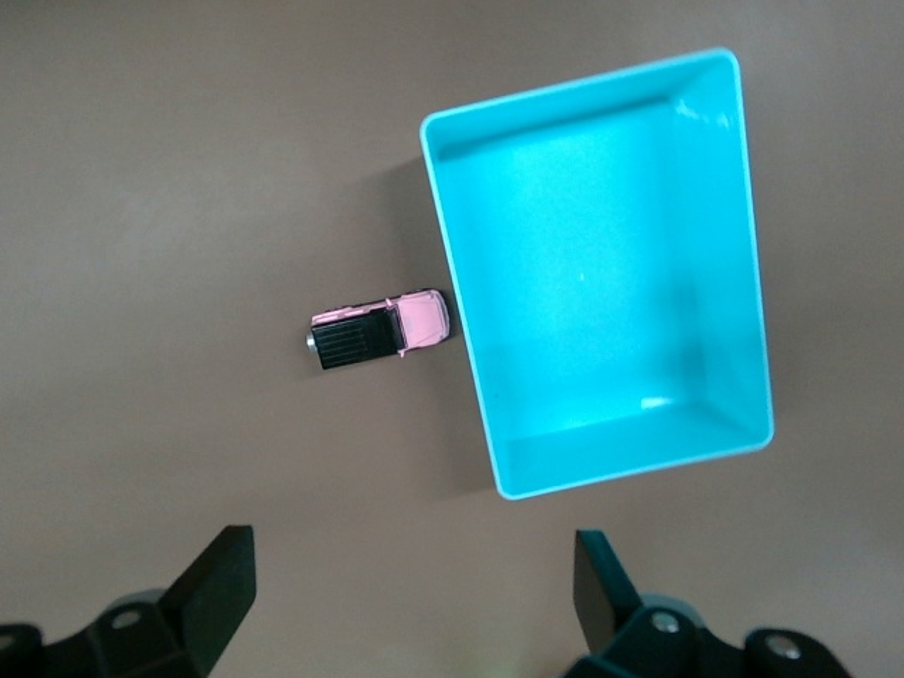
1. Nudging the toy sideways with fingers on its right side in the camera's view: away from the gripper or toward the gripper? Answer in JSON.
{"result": "away from the gripper"}
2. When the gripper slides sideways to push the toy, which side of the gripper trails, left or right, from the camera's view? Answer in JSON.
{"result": "right"}
